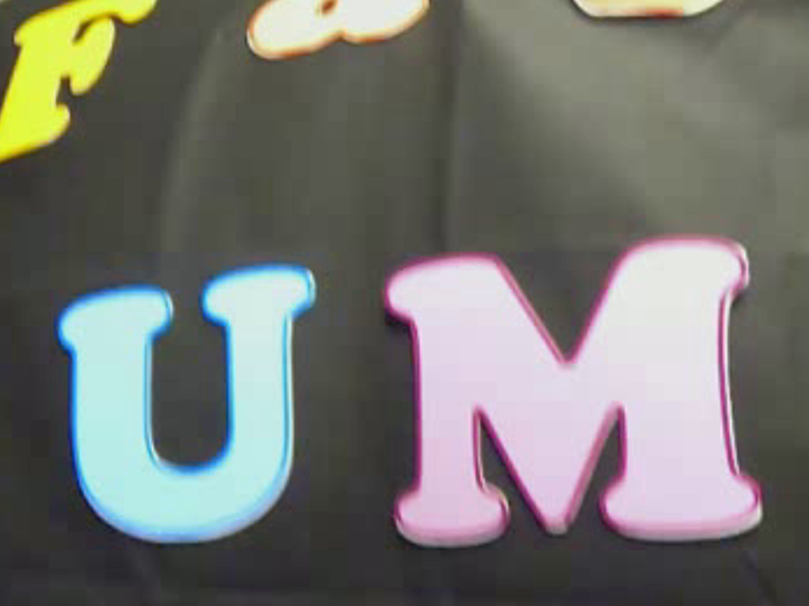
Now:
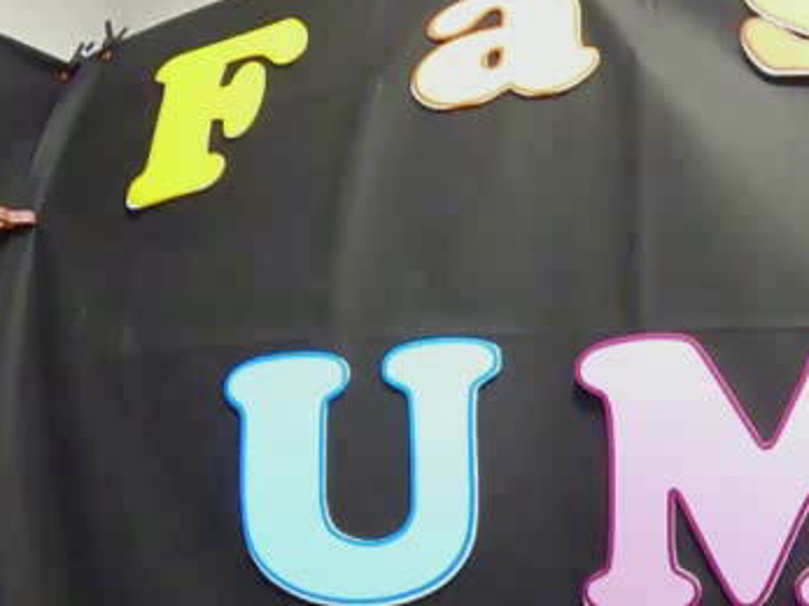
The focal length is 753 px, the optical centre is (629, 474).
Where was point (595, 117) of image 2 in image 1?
[418, 57]
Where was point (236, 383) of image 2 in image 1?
[68, 324]
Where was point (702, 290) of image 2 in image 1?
[511, 215]
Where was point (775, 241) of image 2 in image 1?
[586, 168]
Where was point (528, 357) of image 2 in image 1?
[343, 288]
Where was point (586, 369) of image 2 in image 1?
[394, 294]
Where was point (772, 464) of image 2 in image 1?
[577, 385]
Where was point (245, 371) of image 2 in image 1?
[77, 312]
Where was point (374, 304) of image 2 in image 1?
[198, 243]
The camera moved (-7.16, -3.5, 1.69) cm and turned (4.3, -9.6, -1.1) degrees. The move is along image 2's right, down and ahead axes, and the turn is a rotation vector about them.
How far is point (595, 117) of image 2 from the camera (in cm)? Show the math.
Match in image 1: (418, 57)
Lens distortion: too large to triangulate
Depth: about 76.5 cm
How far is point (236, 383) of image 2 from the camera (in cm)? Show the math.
Match in image 1: (68, 324)
Lens distortion: too large to triangulate
Depth: about 80.9 cm
